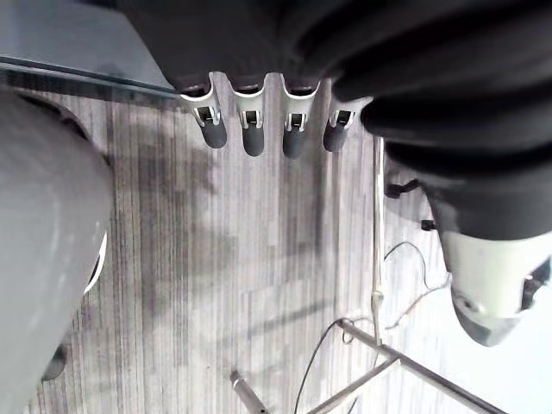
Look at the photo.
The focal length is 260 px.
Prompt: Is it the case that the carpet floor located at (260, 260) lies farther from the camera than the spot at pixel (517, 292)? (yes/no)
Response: Yes.

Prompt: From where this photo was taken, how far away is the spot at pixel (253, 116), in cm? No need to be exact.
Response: 14 centimeters.

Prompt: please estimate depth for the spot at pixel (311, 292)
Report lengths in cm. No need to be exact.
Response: 83 centimeters.

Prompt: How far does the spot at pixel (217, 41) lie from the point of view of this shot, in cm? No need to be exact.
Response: 7 centimeters.

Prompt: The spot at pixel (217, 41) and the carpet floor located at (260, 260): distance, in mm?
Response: 672 millimeters.

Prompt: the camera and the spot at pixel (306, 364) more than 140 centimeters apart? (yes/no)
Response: No.

